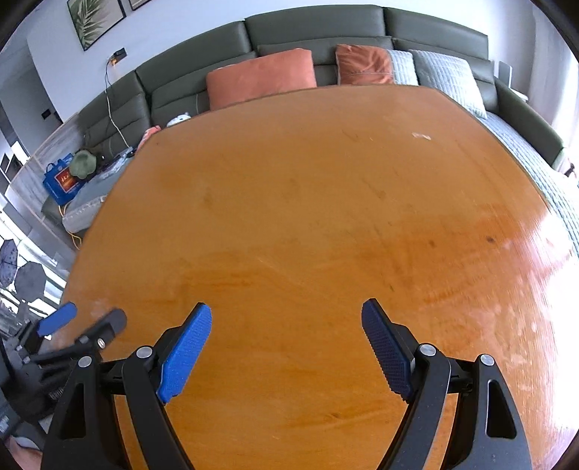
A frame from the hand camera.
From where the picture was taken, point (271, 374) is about 14 centimetres away.
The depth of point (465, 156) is 23 centimetres.
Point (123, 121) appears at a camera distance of 113 centimetres.
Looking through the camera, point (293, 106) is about 39 centimetres away.
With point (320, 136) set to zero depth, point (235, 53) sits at 67 centimetres.
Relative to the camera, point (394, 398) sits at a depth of 11 centimetres.
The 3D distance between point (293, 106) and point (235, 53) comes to 101 centimetres.
